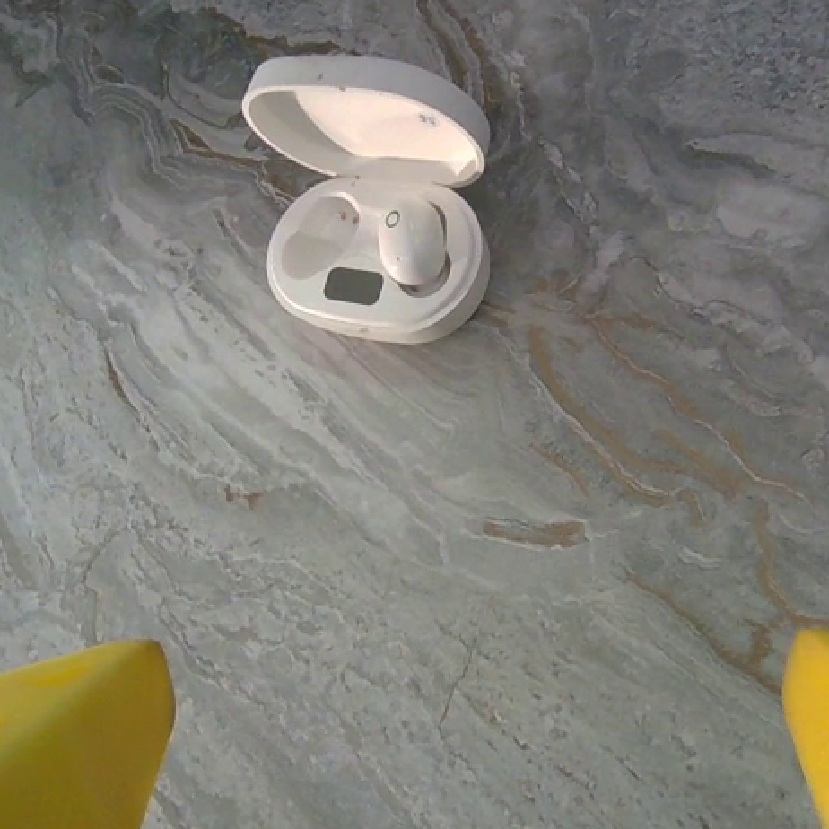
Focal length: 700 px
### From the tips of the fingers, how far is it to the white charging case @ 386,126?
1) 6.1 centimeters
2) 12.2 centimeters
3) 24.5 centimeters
2

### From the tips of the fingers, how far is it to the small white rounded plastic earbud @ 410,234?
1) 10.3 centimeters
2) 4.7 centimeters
1

